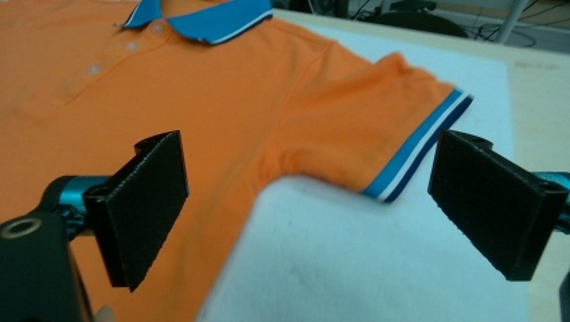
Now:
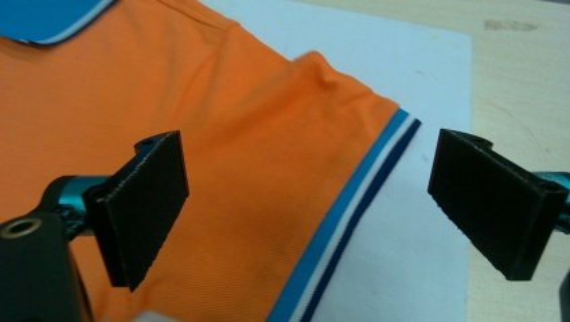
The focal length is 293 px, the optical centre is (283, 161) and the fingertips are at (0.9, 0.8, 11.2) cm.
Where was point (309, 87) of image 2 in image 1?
[390, 73]
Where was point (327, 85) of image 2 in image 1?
[404, 71]
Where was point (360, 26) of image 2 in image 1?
[422, 51]
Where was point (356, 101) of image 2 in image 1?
[425, 81]
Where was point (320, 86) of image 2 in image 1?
[399, 72]
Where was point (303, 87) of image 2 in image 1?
[385, 73]
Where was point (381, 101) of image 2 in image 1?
[443, 83]
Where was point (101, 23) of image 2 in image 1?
[243, 37]
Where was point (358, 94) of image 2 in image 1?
[427, 77]
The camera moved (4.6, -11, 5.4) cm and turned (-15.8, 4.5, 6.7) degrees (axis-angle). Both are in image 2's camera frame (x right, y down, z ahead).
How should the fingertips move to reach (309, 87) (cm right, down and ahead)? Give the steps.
Match in image 1: (390, 73)
Lens distortion: small
Corrected for the turn = (390, 73) rotated by (15.8, -4.5, -6.7) degrees = (360, -35)
Parallax in y = -35 - 87 = -122 px
Pixels from centre = -35 - 161 = -196 px
Depth = (focal length * move down - pixels from centre * move ahead) / parallax = (293 * (-11) - (-196) * 5.4) / (-122) = (-3223 - (-1058.4)) / (-122) = -2164.6 / (-122) = 17.7 cm
Right of the camera = (x - centre x) * depth / focal length = (309 - 283) * 17.7 / 293 = 1.6 cm
Down from the camera = (y - centre y) * depth / focal length = (87 - 161) * 17.7 / 293 = -4.5 cm
From the fingertips = (right, down, depth) - fingertips = (1.6, -4.5, 17.7) - (0.9, 0.8, 11.2) = (0.7, -5.3, 6.5) cm
Is that point where the fingertips would close? no
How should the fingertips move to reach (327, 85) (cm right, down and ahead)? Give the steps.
Match in image 1: (404, 71)
Lens distortion: small
Corrected for the turn = (404, 71) rotated by (15.8, -4.5, -6.7) degrees = (375, -38)
Parallax in y = -38 - 85 = -123 px
Pixels from centre = -38 - 161 = -199 px
Depth = (focal length * move down - pixels from centre * move ahead) / parallax = (293 * (-11) - (-199) * 5.4) / (-123) = (-3223 - (-1074.6)) / (-123) = -2148.4 / (-123) = 17.5 cm
Right of the camera = (x - centre x) * depth / focal length = (327 - 283) * 17.5 / 293 = 2.6 cm
Down from the camera = (y - centre y) * depth / focal length = (85 - 161) * 17.5 / 293 = -4.5 cm
From the fingertips = (right, down, depth) - fingertips = (2.6, -4.5, 17.5) - (0.9, 0.8, 11.2) = (1.7, -5.3, 6.3) cm
Is that point where the fingertips would close? no
